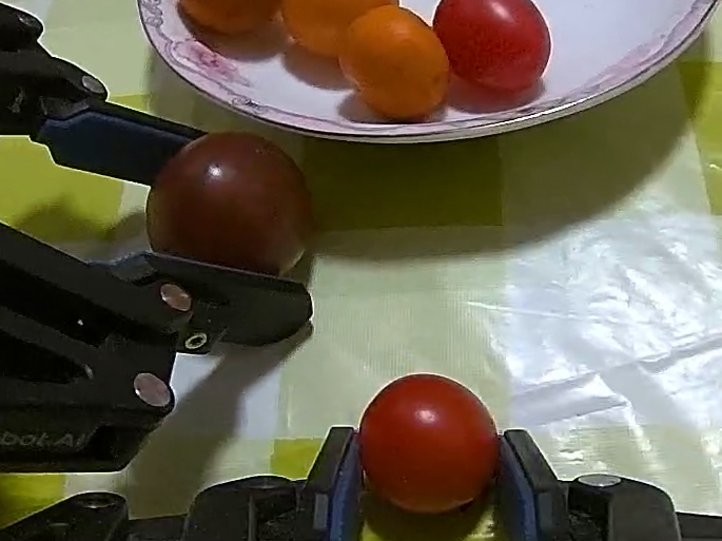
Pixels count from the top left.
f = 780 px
> Measuring how far the plum is from the small red tomato near (x=427, y=442), with the tape's end hooked on the plum, which way does the tape run across the photo: right or left?
[A] left
[B] right
[B] right
> Which way would a fan aimed from the small red tomato near (x=427, y=442) at the plum push the air, left or right as seen by the camera?
[A] left
[B] right
[A] left
> With y measured upward from the image's bottom edge, which of the small red tomato near (x=427, y=442) or the plum comes first when sorting by y ascending?
[A] the plum
[B] the small red tomato
[B] the small red tomato
